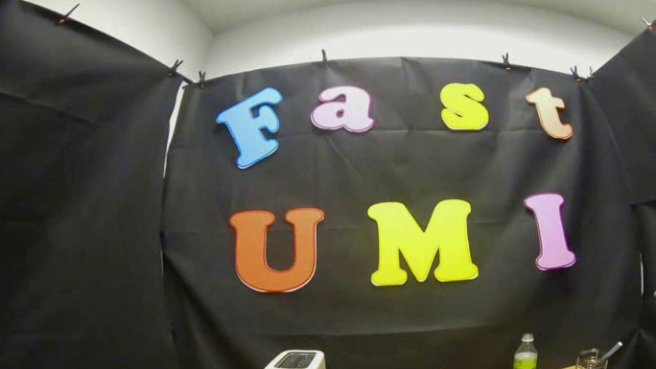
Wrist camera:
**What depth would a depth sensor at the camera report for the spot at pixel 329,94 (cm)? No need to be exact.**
115

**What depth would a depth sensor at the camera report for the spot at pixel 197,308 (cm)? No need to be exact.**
89

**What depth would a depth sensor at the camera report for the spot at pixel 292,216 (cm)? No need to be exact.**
98

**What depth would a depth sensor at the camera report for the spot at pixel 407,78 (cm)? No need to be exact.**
118

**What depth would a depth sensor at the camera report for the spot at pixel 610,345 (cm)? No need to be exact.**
54

